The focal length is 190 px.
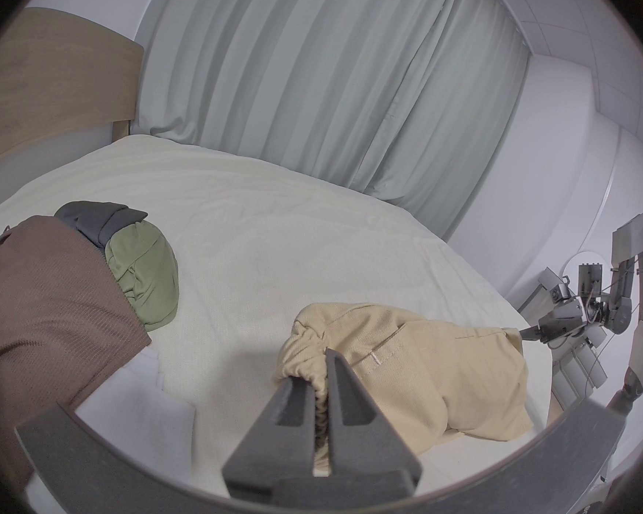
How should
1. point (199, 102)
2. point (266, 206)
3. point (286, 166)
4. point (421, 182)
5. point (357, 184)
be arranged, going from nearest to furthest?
point (266, 206) → point (199, 102) → point (286, 166) → point (357, 184) → point (421, 182)

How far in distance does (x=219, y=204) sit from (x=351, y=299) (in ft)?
1.13

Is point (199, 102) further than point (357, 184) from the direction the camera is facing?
No

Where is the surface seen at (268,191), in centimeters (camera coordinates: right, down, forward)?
(-16.7, -20.5, 57.0)

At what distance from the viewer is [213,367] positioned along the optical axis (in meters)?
0.15

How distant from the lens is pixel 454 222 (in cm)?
176.3

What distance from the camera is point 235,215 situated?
0.38m

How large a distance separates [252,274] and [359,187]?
120.2 cm

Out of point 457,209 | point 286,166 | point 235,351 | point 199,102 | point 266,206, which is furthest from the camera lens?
point 457,209

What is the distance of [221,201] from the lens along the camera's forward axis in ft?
1.32

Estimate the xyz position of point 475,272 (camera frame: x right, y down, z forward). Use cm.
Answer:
(85.5, 9.0, 88.3)

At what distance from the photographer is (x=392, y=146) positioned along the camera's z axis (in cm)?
119.7

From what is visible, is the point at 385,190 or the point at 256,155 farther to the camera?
the point at 385,190

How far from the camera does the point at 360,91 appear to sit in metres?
0.88

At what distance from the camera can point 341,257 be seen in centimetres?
41.1

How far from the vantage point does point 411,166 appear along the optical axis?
1.26 metres

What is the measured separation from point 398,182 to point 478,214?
1.03 metres

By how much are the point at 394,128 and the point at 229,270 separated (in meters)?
1.29

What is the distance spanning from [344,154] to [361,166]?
0.15 metres

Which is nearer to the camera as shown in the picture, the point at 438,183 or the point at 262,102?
the point at 262,102

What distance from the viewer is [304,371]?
6.5 centimetres

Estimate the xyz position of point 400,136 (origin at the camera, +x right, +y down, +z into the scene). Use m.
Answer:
(0.551, -0.836, 1.133)

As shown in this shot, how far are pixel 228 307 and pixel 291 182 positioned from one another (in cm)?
70.4
